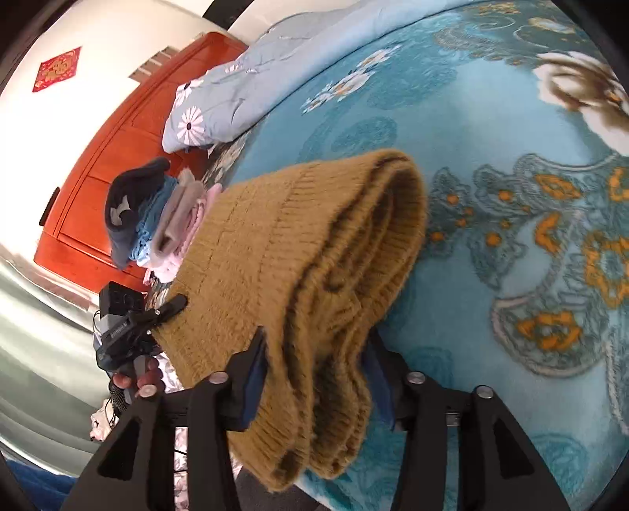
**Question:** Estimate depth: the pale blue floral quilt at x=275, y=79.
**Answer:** 54.3 centimetres

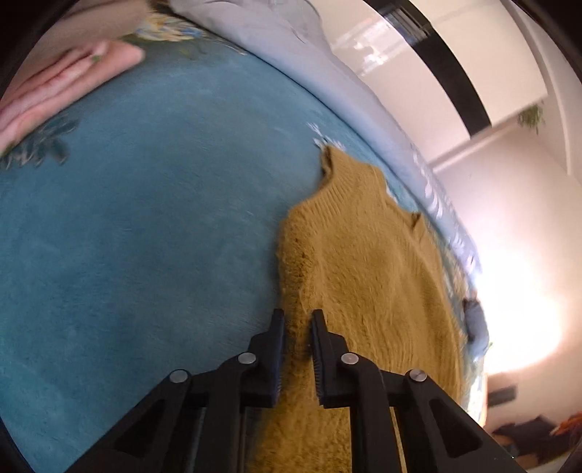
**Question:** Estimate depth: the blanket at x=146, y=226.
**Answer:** 9.5 centimetres

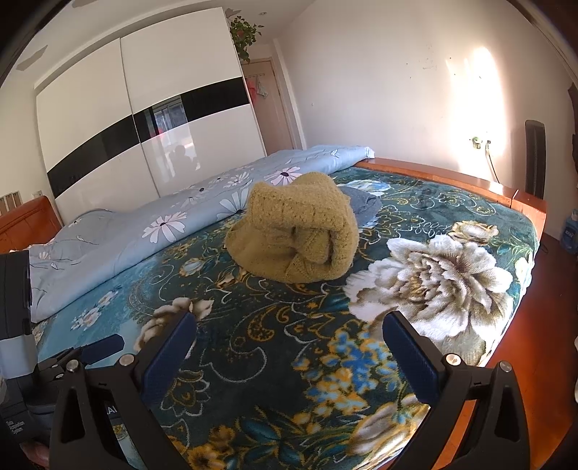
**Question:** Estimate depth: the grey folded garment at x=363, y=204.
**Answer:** 44.0 centimetres

